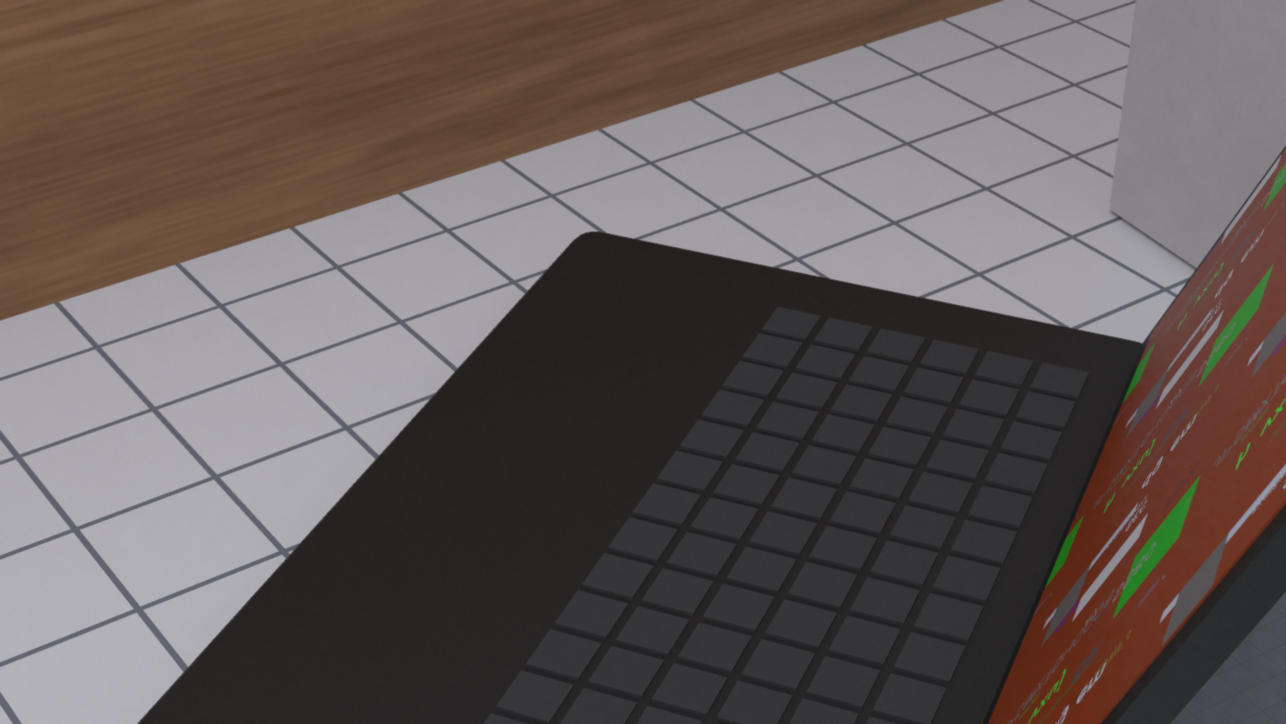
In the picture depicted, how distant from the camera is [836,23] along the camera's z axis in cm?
96.2

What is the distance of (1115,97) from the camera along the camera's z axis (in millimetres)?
931

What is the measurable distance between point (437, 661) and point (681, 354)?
173mm

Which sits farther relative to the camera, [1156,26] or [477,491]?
[1156,26]

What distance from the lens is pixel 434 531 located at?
0.65 m

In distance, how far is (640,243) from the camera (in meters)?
0.80

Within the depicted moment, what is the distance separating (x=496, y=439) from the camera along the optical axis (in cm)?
69.2

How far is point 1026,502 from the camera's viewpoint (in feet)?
2.17

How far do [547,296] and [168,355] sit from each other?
0.14 metres

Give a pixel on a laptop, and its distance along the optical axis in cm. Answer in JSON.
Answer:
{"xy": [794, 511], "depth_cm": 65.7}

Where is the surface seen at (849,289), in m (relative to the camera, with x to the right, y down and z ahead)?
(0.074, -0.026, 0.769)

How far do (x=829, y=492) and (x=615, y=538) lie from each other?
0.07m

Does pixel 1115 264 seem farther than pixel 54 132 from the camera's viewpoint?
Yes

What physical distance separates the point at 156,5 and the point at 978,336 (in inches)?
12.29

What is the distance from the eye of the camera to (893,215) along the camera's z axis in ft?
2.77

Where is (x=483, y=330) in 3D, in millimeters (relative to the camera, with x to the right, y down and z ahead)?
(-57, -11, 775)

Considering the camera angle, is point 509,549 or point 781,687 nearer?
point 781,687

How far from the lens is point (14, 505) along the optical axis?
2.256 ft
